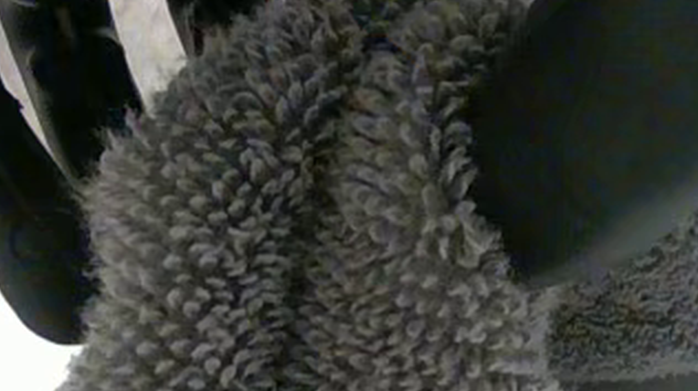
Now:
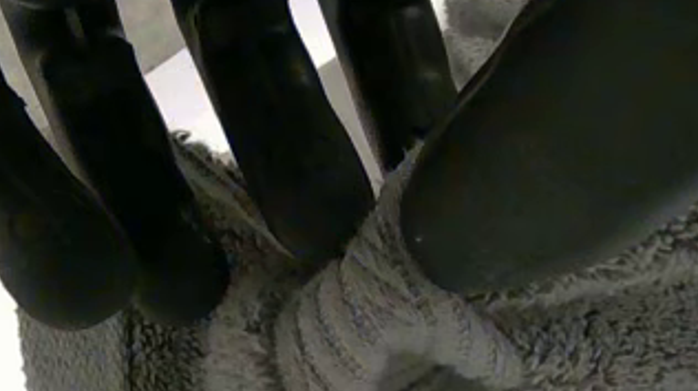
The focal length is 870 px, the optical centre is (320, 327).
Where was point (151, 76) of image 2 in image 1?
out of view
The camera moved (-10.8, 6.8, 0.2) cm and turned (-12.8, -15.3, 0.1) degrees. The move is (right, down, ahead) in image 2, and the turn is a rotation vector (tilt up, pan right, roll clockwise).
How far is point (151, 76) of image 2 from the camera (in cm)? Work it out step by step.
Match in image 1: out of view, so can't triangulate
Estimated depth ~ 64.9 cm
